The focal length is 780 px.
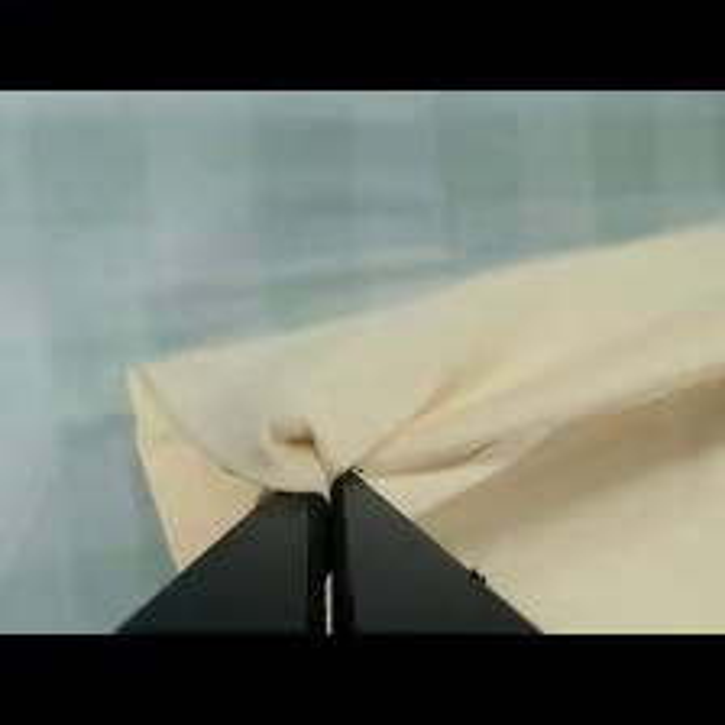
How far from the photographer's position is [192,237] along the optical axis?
280 millimetres

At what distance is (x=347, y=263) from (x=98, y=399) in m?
0.107

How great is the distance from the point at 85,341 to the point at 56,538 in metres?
0.066

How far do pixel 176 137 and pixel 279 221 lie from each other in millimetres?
48

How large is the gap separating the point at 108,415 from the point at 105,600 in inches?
2.45

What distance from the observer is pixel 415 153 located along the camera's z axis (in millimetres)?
317

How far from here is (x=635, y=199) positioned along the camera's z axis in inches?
14.18

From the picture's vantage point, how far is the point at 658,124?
367mm

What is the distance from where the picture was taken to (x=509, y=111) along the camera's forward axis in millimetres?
334

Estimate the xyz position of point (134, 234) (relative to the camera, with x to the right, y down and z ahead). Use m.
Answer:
(-0.071, -0.049, 0.272)

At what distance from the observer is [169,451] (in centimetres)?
27.1

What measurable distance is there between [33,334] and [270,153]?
109 millimetres

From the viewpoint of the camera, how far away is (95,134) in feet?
0.878

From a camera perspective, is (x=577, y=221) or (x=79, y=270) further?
(x=577, y=221)

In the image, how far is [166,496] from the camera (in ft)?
0.883

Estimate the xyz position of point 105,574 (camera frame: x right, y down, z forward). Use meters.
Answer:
(-0.079, 0.068, 0.264)

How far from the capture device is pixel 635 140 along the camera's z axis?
361 mm

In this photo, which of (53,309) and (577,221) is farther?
(577,221)

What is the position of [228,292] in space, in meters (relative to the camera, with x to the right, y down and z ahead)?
(-0.040, -0.030, 0.283)
